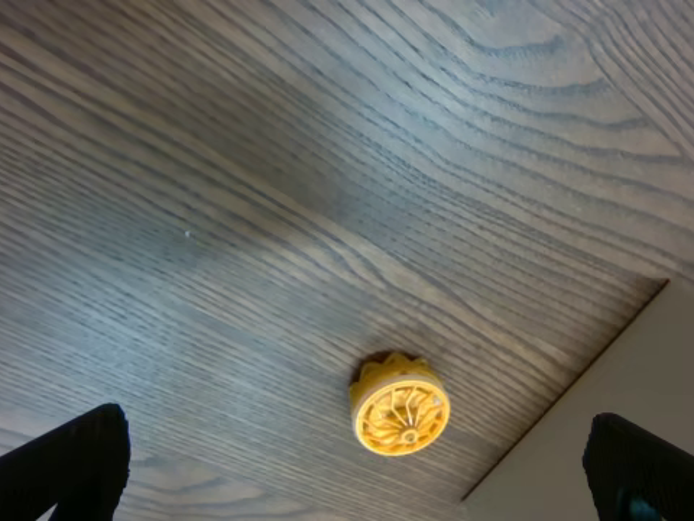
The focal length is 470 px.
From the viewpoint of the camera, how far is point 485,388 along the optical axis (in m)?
0.272

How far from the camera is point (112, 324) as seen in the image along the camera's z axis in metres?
0.222

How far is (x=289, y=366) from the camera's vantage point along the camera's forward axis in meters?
0.246

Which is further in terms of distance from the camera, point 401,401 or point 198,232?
point 401,401

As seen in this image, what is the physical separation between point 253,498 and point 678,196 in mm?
291

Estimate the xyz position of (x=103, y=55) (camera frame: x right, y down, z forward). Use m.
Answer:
(-0.092, -0.077, 0.179)

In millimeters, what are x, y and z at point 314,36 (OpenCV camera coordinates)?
(-13, -88, 186)

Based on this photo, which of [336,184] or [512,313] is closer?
[336,184]

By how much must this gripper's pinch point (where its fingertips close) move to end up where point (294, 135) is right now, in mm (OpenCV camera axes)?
(-24, -87, 105)

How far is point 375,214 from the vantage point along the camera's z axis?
0.719 feet

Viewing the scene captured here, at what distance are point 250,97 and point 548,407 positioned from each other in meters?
0.246

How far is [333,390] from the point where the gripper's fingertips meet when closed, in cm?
16.5

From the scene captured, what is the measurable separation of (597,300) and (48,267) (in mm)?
276

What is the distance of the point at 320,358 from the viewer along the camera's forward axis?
0.808 ft

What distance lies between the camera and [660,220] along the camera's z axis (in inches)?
9.58

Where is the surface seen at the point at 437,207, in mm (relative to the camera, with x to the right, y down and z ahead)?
(43, -25, 222)

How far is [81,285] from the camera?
8.37 inches

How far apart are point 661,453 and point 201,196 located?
0.600ft

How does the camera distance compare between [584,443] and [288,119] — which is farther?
[584,443]

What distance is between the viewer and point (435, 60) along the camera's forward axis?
19.6 cm

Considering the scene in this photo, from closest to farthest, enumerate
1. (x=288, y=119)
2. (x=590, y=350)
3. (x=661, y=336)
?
(x=288, y=119)
(x=661, y=336)
(x=590, y=350)

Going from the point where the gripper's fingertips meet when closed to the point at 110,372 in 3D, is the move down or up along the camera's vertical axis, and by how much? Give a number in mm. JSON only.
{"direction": "down", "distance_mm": 21}

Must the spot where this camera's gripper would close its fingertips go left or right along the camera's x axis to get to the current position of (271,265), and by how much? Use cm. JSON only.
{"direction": "left", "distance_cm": 3.7}

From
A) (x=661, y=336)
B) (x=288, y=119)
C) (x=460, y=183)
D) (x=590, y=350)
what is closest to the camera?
(x=288, y=119)

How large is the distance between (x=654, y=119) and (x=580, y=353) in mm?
134

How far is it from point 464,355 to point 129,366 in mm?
174

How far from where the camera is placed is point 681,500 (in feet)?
0.219
